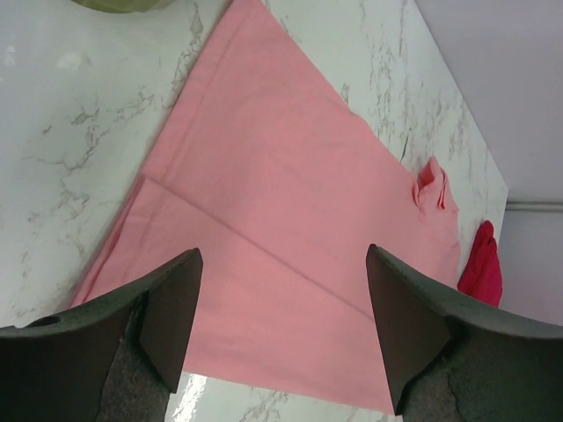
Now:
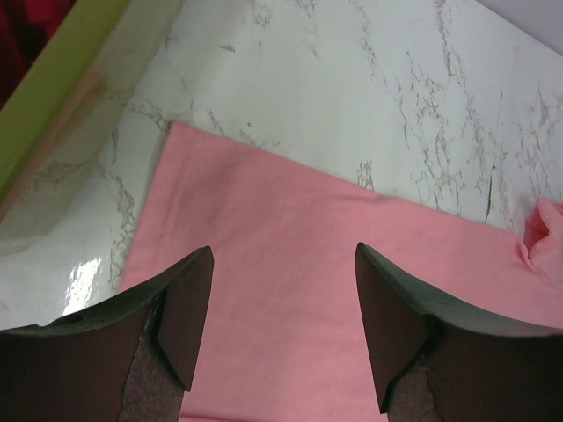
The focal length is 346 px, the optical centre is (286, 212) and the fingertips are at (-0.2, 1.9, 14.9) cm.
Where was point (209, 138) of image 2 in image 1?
[262, 10]
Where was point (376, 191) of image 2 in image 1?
[349, 108]
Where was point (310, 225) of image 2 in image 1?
[308, 109]
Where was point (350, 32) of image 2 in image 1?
out of view
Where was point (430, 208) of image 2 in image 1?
[375, 137]
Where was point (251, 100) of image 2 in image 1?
out of view
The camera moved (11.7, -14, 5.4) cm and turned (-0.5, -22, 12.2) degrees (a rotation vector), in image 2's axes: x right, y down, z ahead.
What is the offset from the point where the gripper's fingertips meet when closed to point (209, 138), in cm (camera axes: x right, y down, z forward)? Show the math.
Same point in image 1: (262, 10)
Lens distortion: small
Corrected for the turn = (262, 10) rotated by (0.5, 22, -12.2) degrees = (352, -3)
Shift in x = 352 - 209 = 143 px
Pixels from centre = 352 - 286 = 66 px
Depth = (focal length · move right - pixels from centre · move ahead) / shift = (346 · 11.7 - 66 · 5.4) / 143 = (4048.2 - 356.4) / 143 = 3691.8 / 143 = 25.8 cm
Right of the camera = (x - centre x) · depth / focal length = (209 - 286) · 25.8 / 346 = -5.7 cm
Down from the camera = (y - centre y) · depth / focal length = (138 - 212) · 25.8 / 346 = -5.5 cm
From the fingertips = (right, down, depth) - fingertips = (-5.7, -5.5, 25.8) - (-0.2, 1.9, 14.9) = (-5.5, -7.4, 10.9) cm
Would the fingertips close on that exact spot? no
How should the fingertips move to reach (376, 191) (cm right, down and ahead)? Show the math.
Same point in image 1: (349, 108)
Lens distortion: small
Corrected for the turn = (349, 108) rotated by (0.5, 22, -12.2) degrees = (474, 61)
Shift in y = 61 - 191 = -130 px
Pixels from centre = 61 - 212 = -151 px
Depth = (focal length · move down - pixels from centre · move ahead) / shift = (346 · (-14) - (-151) · 5.4) / (-130) = (-4844 - (-815.4)) / (-130) = -4028.6 / (-130) = 31.0 cm
Right of the camera = (x - centre x) · depth / focal length = (376 - 286) · 31.0 / 346 = 8.1 cm
Down from the camera = (y - centre y) · depth / focal length = (191 - 212) · 31.0 / 346 = -1.9 cm
From the fingertips = (right, down, depth) - fingertips = (8.1, -1.9, 31.0) - (-0.2, 1.9, 14.9) = (8.3, -3.8, 16.1) cm
Would the fingertips close on that exact spot? no
